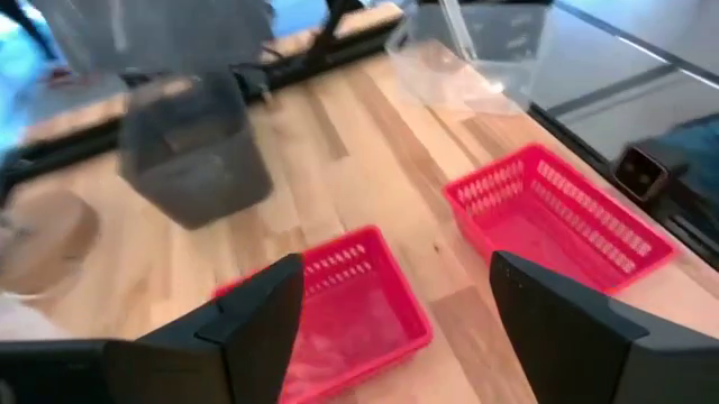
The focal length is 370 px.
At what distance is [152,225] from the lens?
46.2 centimetres

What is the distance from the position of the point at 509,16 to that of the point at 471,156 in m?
0.381

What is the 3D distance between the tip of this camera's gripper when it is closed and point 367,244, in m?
0.224

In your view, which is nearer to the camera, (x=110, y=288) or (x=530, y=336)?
(x=530, y=336)

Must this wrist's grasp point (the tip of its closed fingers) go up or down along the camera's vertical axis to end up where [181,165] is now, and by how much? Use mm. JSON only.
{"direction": "up", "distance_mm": 58}

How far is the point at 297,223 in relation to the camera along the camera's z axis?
421mm

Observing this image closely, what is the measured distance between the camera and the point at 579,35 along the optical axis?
218.0cm

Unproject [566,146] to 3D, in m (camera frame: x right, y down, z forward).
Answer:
(0.239, -0.070, 0.424)

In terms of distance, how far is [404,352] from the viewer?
0.262 m

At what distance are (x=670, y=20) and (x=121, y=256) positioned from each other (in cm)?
285.1

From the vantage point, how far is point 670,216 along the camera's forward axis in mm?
341

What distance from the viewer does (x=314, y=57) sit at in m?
0.608

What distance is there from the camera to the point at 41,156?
58.5 cm

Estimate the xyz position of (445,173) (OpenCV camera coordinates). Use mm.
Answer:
(97, -38, 431)

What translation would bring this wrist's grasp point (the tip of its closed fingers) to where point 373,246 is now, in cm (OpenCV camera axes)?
(-0.1, 1.8, 22.2)

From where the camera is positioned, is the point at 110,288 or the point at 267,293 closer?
the point at 267,293

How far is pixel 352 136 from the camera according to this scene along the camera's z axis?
0.505m

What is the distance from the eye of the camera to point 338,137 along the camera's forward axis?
20.01 inches

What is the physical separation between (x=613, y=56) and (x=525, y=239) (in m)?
2.213

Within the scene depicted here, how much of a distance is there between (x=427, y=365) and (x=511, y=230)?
0.158m

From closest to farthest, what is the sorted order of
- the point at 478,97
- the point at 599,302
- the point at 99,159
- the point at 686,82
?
the point at 599,302
the point at 478,97
the point at 99,159
the point at 686,82

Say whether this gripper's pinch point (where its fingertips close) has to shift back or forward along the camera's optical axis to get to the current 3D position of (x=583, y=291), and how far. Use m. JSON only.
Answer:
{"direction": "back", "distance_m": 0.033}

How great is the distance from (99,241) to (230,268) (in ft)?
0.668

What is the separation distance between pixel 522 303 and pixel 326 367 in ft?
0.846

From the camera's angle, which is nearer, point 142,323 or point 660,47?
point 142,323

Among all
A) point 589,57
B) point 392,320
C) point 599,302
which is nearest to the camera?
point 599,302

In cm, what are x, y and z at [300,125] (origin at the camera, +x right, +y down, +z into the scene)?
(-9.3, -12.0, 54.1)
